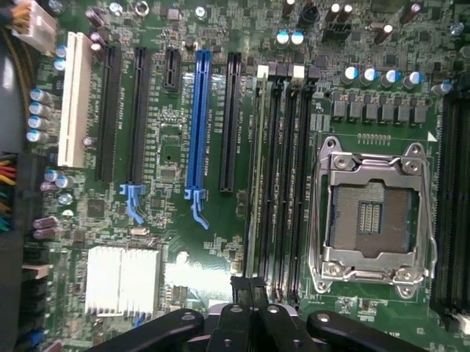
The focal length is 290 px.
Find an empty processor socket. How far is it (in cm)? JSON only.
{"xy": [371, 216], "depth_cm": 18.8}
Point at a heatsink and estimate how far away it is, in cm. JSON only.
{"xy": [121, 280], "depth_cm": 18.5}
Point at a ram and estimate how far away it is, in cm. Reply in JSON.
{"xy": [255, 168], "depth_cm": 19.1}
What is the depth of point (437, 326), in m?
0.188
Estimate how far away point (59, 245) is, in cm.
19.5
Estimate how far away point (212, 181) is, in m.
0.193
